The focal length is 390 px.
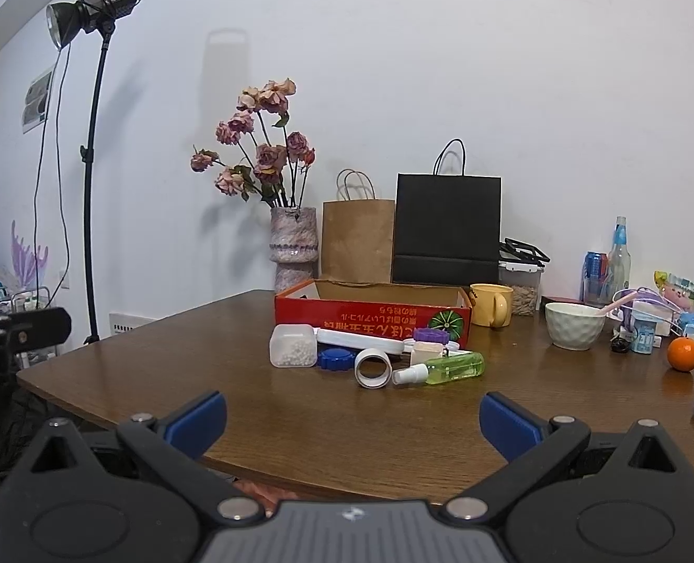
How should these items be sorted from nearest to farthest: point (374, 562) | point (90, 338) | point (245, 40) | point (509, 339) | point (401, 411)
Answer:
point (374, 562) → point (401, 411) → point (509, 339) → point (90, 338) → point (245, 40)

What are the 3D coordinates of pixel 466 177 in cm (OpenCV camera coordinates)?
(27.9, -24.7, 86.8)

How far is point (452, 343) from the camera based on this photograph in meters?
0.583

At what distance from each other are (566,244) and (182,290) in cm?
122.9

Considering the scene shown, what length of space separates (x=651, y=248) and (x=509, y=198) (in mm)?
443

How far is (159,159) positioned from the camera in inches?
49.64

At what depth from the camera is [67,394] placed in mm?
382

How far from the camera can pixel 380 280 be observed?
981mm

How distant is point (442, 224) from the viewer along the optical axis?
89.7 cm

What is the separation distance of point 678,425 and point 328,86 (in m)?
1.132

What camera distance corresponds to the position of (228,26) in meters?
1.115

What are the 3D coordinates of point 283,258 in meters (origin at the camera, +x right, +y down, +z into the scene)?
(-0.168, -0.062, 1.017)

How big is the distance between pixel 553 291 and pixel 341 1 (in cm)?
107.1

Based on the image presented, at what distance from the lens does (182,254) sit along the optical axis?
1.276m

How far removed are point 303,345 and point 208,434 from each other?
1.392 ft

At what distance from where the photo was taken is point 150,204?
4.256ft

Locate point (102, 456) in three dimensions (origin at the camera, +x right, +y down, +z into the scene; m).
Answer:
(-0.056, 0.039, 0.069)

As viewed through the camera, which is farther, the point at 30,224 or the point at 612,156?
the point at 30,224

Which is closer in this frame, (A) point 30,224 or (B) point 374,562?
(B) point 374,562

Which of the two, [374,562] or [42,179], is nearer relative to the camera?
[374,562]

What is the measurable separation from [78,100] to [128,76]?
0.397 m

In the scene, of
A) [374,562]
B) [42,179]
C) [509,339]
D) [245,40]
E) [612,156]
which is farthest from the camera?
[42,179]

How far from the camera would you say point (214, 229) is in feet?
4.007
